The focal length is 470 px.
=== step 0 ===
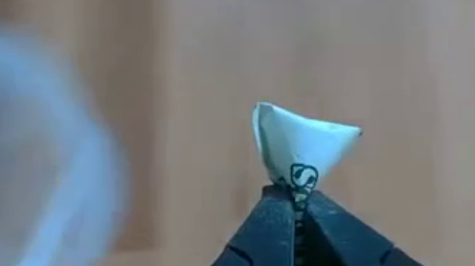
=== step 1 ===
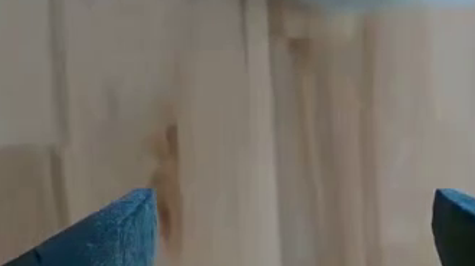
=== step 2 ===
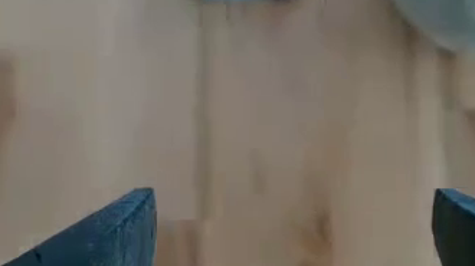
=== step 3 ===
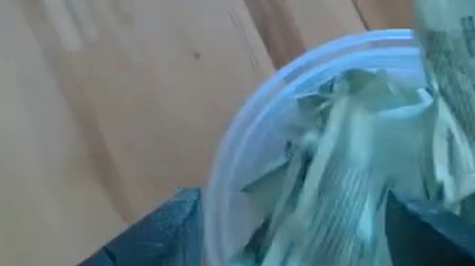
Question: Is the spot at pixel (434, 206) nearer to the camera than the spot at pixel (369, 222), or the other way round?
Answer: spot at pixel (434, 206)

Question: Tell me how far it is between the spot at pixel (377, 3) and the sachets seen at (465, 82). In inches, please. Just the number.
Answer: 4

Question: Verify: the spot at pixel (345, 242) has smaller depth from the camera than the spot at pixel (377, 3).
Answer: yes

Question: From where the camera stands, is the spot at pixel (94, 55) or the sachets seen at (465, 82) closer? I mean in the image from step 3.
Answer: sachets seen at (465, 82)

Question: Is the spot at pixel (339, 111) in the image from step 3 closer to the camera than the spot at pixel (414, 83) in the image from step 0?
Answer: yes

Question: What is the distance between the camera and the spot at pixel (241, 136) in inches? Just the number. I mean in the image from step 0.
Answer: 9

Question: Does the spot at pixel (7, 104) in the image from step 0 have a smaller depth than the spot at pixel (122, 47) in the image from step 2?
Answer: no

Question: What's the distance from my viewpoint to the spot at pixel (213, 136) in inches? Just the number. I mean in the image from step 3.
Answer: 9

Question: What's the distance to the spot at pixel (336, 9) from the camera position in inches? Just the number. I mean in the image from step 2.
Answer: 7

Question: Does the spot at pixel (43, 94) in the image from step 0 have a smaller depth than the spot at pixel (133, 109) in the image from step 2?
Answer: no

